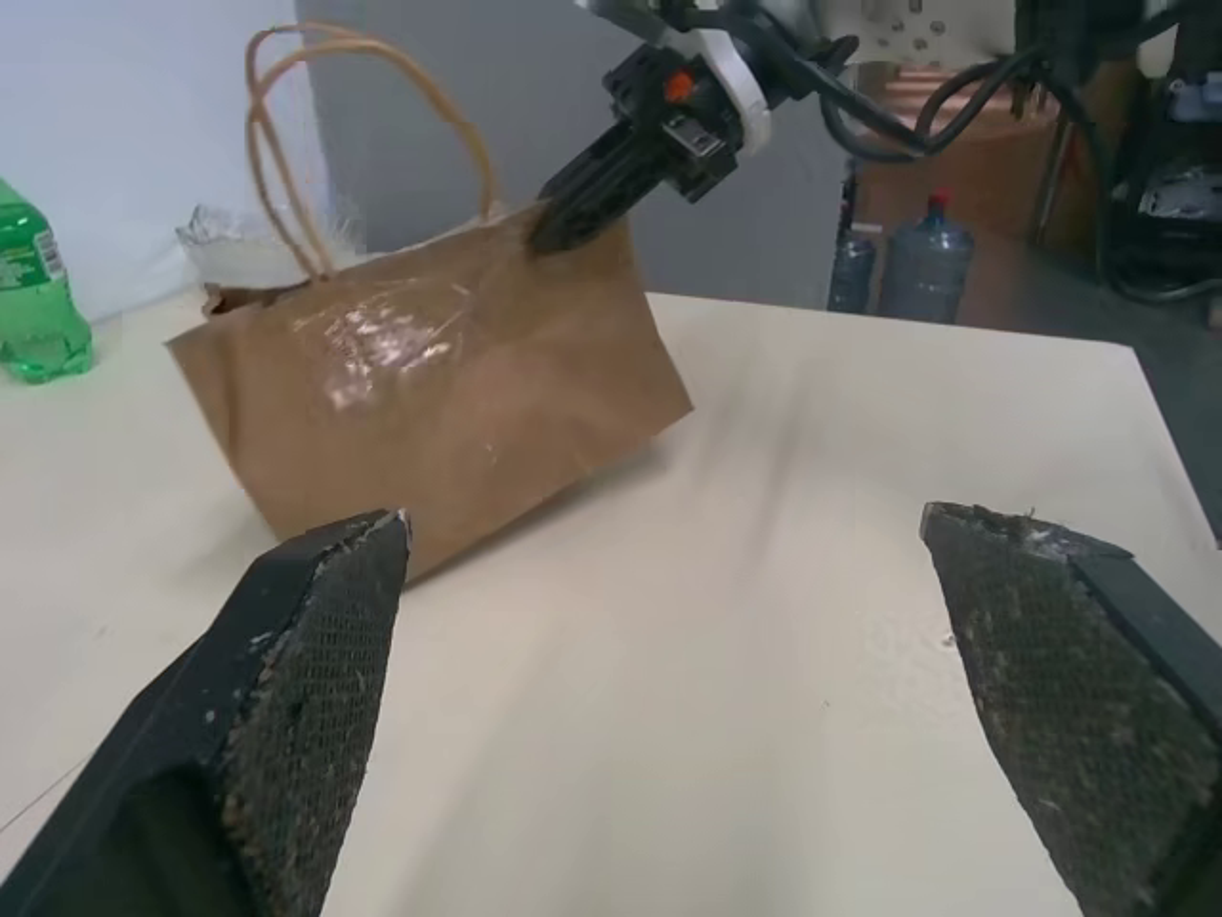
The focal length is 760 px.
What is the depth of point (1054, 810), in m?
0.076
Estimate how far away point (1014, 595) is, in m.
0.081
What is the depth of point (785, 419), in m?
0.462
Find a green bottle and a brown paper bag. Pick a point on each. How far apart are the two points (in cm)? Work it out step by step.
Green bottle: pixel (44, 333), depth ≈ 52.0 cm
Brown paper bag: pixel (455, 377), depth ≈ 34.0 cm
Gap in the image plane ≈ 33.0 cm
Depth gap = 52.0 - 34.0 = 18.0 cm
Total distance = √(gap in the image plane² + depth gap²) = √(33.0² + 18.0²) = 37.6 cm
